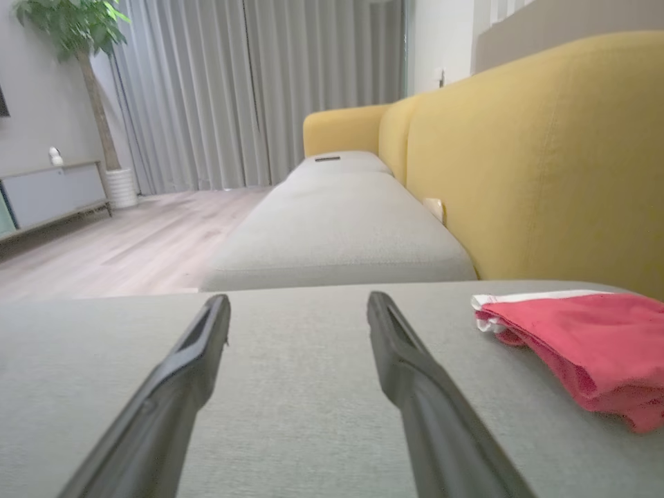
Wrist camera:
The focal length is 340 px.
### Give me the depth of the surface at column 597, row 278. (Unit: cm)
Around 58.2 centimeters.

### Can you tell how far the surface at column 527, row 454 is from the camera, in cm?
Close to 22.0 centimeters.

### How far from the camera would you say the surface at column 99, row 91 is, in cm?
Estimated at 312.2 centimeters.

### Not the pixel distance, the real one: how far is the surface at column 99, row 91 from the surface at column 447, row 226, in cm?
Roughly 364.8 centimeters in a straight line.

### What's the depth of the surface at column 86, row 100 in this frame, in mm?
The depth is 3156 millimeters.

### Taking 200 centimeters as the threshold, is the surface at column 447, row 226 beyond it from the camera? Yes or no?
No.

